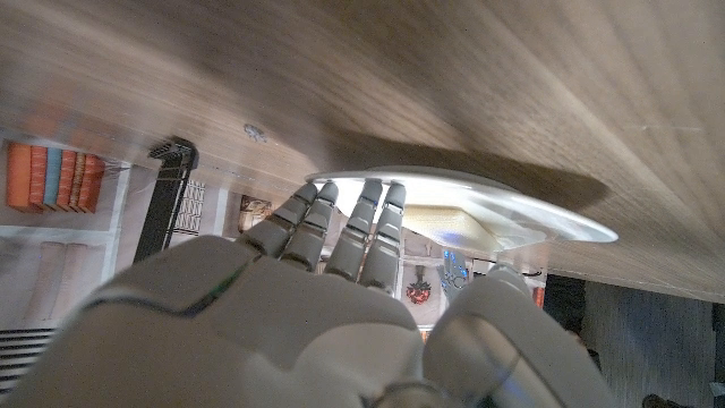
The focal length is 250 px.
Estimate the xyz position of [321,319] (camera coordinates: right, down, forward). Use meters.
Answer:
(-0.011, 0.023, 0.060)

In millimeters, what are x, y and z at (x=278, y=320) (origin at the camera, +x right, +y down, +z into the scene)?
(-20, 23, 57)

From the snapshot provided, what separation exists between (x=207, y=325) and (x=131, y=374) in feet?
0.04

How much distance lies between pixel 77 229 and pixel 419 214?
0.67m

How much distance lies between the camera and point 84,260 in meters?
0.48

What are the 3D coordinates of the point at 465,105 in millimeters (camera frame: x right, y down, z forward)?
(24, -24, 62)

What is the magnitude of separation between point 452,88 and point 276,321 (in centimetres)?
6.3

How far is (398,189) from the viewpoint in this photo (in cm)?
12.8

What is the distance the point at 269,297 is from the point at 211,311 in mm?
12

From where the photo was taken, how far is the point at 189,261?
0.202ft

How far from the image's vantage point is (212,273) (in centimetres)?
6.1

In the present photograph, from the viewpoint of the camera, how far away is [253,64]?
0.07 m

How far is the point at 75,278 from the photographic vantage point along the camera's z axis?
18.77 inches

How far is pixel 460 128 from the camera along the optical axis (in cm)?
7.1

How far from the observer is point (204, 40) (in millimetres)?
60

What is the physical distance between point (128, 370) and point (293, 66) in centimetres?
6.6

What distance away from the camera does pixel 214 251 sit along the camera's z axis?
0.214 ft

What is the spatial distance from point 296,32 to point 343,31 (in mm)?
11
